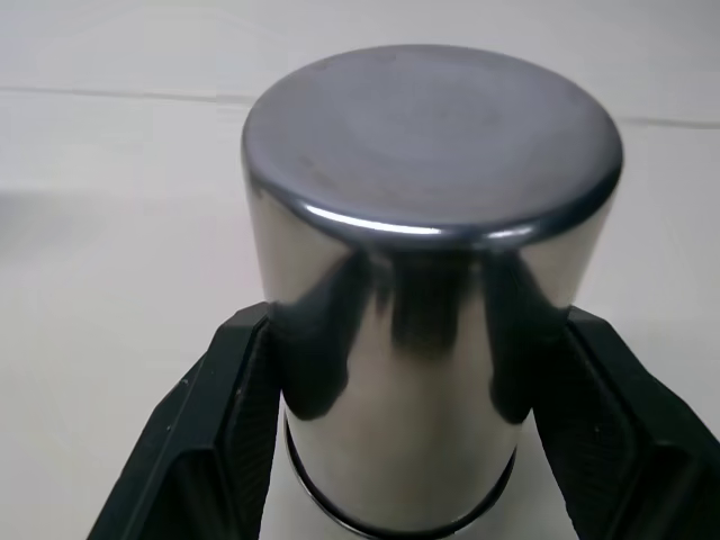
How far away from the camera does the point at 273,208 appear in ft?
0.197

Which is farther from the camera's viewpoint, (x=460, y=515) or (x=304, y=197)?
(x=460, y=515)

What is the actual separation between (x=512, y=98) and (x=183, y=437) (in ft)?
0.235

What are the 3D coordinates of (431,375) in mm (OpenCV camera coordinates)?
(11, 15, 64)

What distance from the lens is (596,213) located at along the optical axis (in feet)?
0.196

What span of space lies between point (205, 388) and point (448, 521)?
5.8 cm

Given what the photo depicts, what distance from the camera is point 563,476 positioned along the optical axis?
0.240ft

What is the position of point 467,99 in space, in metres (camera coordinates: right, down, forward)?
(0.019, -0.028, 0.072)

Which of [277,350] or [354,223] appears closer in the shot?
[354,223]

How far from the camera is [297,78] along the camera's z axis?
0.076 m

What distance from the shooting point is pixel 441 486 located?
80mm

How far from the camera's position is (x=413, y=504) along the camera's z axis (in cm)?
8.3

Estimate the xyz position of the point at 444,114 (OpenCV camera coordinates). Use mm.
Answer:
(14, -25, 70)

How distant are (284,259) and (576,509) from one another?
0.060 metres

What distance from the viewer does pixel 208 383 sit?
6.4cm

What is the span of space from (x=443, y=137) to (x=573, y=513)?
63 millimetres

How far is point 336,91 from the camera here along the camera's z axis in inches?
2.91

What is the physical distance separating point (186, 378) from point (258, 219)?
2.6cm

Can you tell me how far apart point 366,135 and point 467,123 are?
16mm

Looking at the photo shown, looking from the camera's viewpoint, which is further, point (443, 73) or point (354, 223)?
point (443, 73)

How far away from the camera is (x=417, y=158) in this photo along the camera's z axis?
63 millimetres
